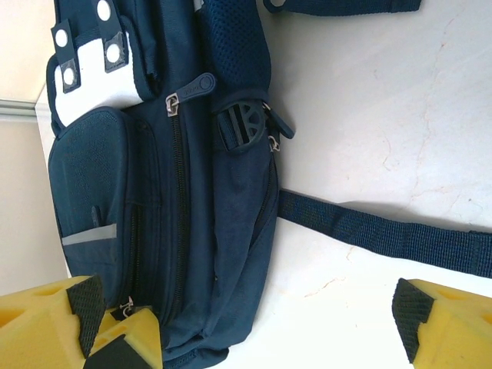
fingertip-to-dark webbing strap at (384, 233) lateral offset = Right by 0.088 m
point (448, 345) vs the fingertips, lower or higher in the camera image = Lower
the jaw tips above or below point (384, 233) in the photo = Below
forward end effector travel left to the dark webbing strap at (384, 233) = 0.091 m
